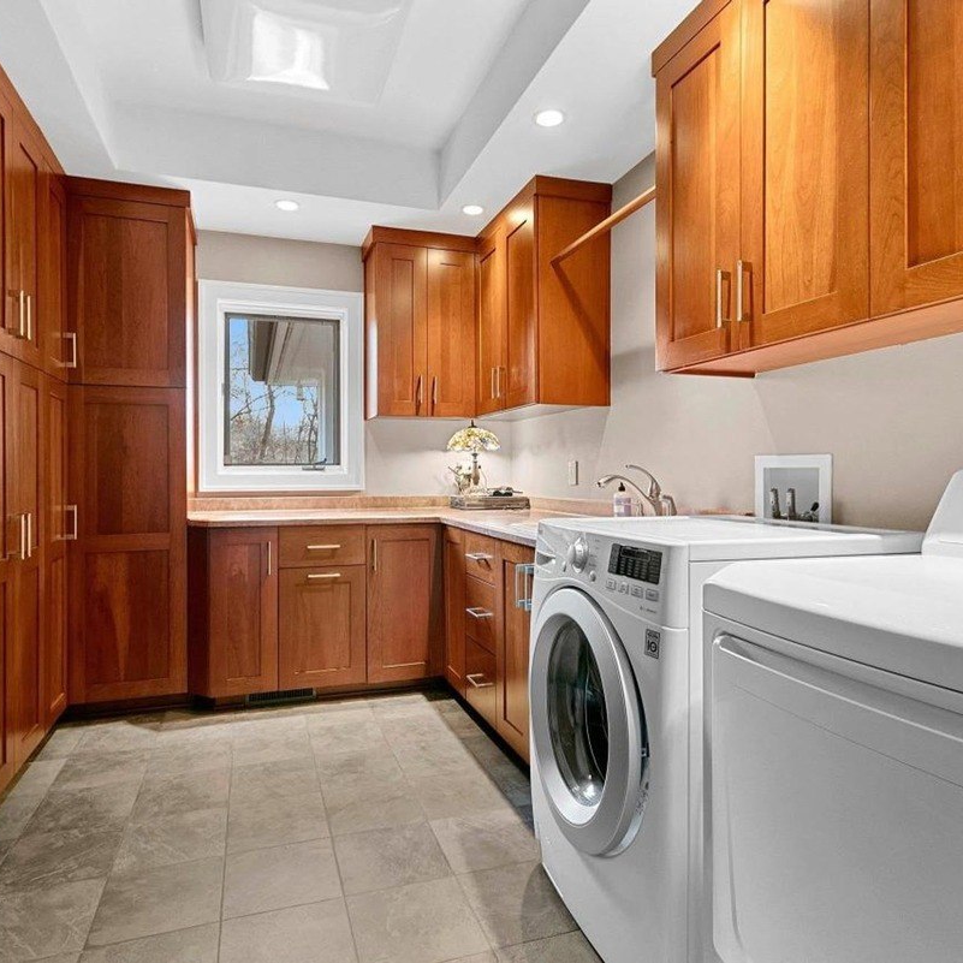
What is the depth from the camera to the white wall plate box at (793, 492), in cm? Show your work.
Edges: (754, 488), (832, 488)
Real size across the line of sight ~ 22.2 cm
Apparent size = 832 - 754 = 78 px
Focal length ~ 680 px
Distance = focal length * real size / apparent size = 680 * 22.2 / 78 = 193.5 cm
